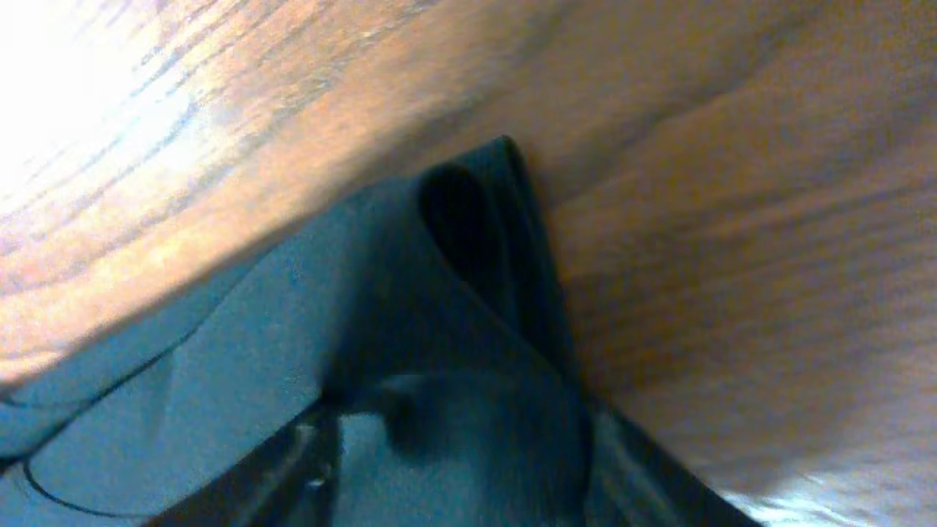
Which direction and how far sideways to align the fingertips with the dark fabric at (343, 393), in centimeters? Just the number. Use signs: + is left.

+2.9

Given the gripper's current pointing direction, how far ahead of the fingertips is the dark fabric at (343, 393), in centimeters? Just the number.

1.7

